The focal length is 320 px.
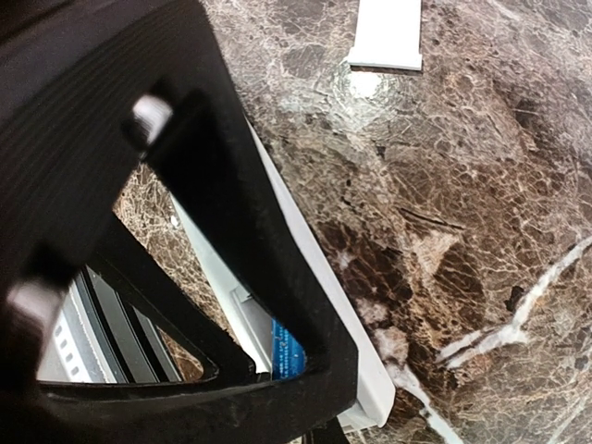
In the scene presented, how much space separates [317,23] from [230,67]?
0.04m

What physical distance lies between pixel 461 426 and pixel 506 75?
0.12m

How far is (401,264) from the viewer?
98 mm

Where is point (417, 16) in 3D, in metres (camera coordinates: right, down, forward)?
(0.048, -0.076, 0.093)

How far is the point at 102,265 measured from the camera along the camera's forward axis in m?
0.07

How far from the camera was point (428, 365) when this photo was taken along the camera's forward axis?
9.3 centimetres

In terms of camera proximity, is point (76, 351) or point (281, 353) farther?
point (76, 351)

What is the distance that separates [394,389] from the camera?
95 millimetres

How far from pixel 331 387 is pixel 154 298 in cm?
4.8

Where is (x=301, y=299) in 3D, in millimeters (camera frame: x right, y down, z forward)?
(2, 14, 56)

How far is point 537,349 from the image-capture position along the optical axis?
7.7cm

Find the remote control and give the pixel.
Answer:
(319,268)

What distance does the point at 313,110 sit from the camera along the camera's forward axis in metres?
0.11

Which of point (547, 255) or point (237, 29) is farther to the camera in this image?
point (237, 29)

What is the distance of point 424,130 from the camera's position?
9.5 centimetres

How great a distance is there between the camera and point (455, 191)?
0.300 ft

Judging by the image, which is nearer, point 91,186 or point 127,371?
point 91,186

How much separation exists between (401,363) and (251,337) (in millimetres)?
52
